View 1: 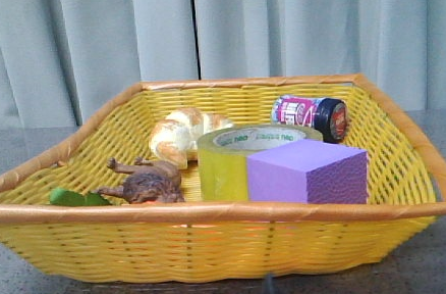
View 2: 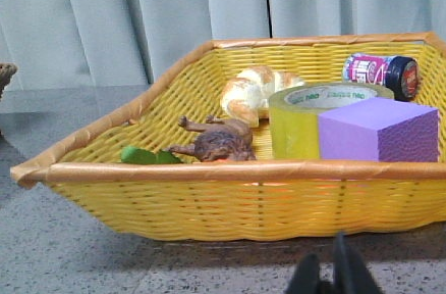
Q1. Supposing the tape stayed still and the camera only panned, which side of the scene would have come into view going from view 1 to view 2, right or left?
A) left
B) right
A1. A) left

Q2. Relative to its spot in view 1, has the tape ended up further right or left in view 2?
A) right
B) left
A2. A) right

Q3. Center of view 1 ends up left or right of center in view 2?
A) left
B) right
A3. B) right

